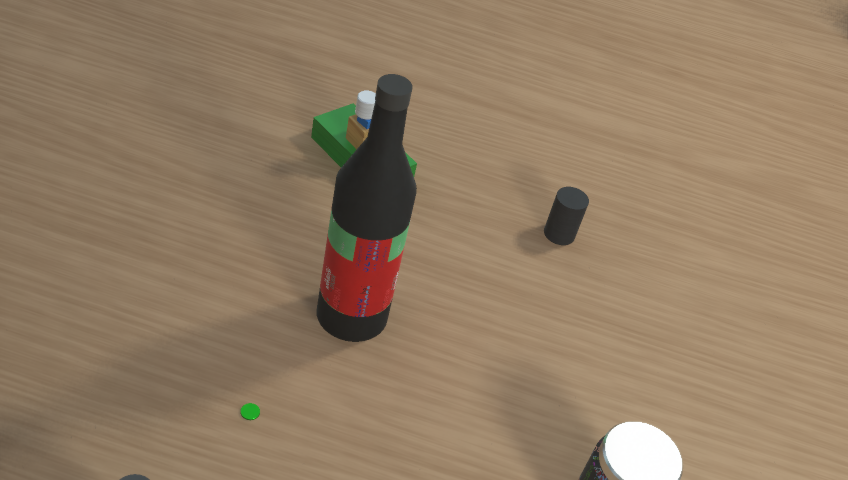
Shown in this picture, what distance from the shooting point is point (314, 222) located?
114.9 centimetres

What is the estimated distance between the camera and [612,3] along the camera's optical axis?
5.301 feet

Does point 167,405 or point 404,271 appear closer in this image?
point 167,405

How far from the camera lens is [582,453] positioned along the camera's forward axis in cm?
98.7

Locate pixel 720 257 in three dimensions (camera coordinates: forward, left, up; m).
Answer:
(1.227, -0.362, -0.021)

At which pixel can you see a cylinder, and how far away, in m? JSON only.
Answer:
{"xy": [365, 104], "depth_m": 1.156}

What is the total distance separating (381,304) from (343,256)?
8.0cm

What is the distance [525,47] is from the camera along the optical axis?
148.1 centimetres

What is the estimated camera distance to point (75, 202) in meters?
1.107

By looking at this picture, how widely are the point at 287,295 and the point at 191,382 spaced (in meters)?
0.148

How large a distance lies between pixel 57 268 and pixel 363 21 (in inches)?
24.27

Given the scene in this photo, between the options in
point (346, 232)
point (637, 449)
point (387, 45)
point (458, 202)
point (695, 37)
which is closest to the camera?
point (637, 449)

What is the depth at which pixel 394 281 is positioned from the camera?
1002 millimetres

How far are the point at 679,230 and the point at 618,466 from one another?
470 millimetres

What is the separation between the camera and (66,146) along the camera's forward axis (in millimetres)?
1166

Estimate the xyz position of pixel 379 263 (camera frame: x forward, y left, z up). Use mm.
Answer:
(957, 42, -22)

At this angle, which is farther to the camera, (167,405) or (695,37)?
(695,37)

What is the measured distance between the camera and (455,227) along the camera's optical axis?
3.882ft
